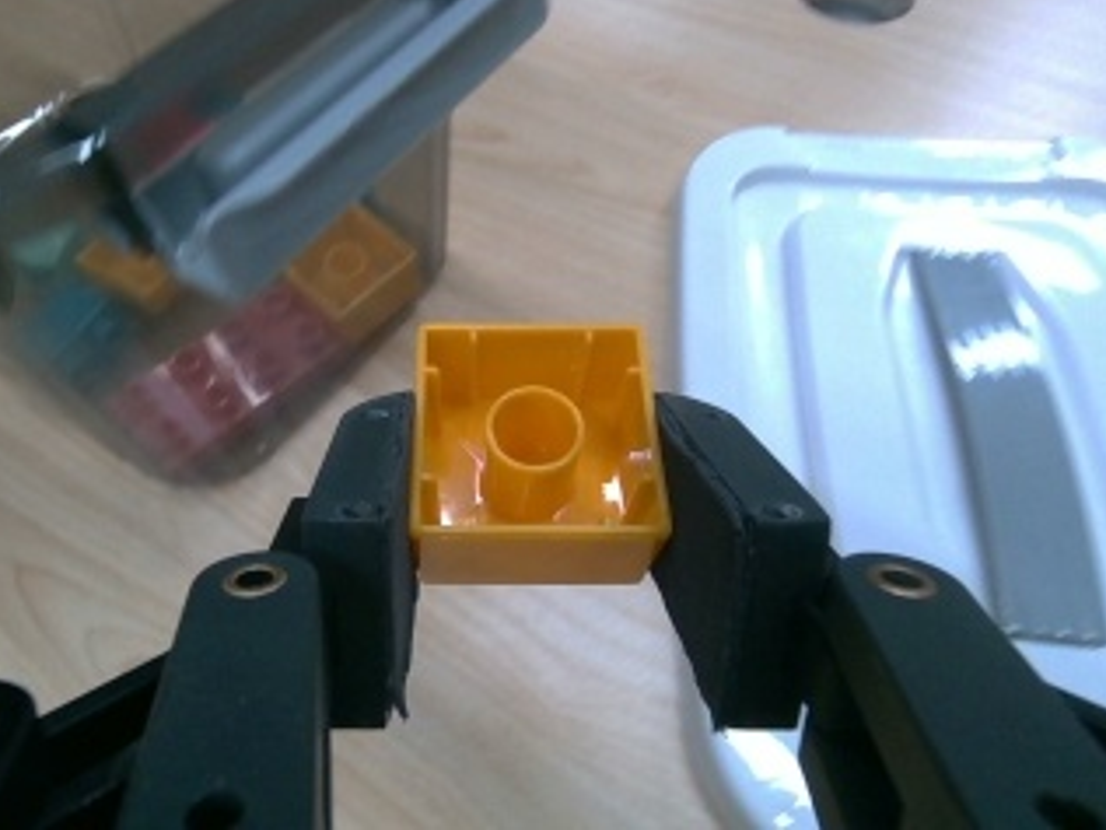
width of the grey strip @ x=1037, y=541 (centimetres)? Just the number.
=> 2.9
